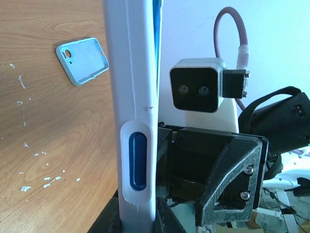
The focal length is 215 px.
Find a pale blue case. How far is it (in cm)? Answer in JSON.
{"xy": [81, 59], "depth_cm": 42.8}
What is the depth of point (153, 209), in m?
0.067
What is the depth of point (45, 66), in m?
0.342
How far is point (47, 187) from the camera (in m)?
0.286
